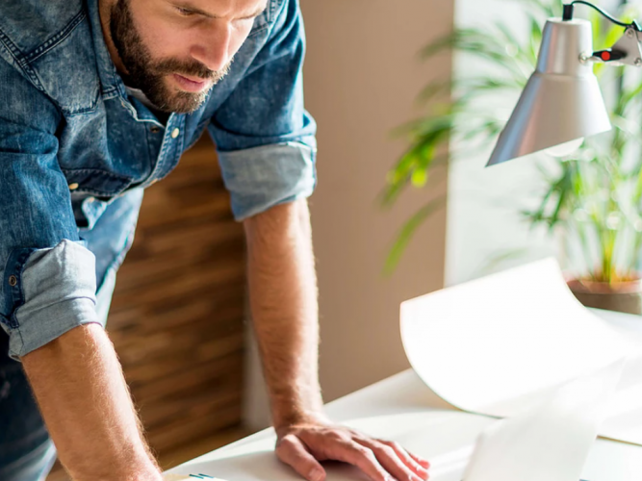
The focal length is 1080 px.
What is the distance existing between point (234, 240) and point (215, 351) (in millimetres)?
322

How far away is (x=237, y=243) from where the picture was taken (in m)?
3.01

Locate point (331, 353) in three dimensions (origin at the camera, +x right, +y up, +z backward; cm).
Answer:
(3, -30, -287)

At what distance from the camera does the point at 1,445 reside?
1.51 meters

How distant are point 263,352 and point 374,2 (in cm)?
126

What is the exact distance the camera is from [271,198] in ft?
4.74

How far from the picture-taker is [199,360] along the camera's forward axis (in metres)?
2.99

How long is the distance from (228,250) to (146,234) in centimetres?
34

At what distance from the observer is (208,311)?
9.78 feet

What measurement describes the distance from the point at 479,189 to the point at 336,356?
0.64 m

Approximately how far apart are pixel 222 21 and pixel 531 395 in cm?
66

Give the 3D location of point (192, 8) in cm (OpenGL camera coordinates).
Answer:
(-13, 23, -107)

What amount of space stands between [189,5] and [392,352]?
175cm

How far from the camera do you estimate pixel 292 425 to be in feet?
4.31

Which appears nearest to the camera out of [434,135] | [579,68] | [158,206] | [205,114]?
[579,68]

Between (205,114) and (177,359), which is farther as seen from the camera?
(177,359)

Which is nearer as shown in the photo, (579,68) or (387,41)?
(579,68)

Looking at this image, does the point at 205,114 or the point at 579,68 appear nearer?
the point at 579,68

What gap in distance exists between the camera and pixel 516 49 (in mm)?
2258

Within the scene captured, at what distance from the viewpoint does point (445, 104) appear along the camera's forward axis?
7.70 ft

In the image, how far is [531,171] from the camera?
8.43 feet

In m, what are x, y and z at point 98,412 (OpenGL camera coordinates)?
(-0.22, -0.17, -1.04)

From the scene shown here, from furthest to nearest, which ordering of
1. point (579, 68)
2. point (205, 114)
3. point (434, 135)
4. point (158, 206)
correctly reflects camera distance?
point (158, 206), point (434, 135), point (205, 114), point (579, 68)
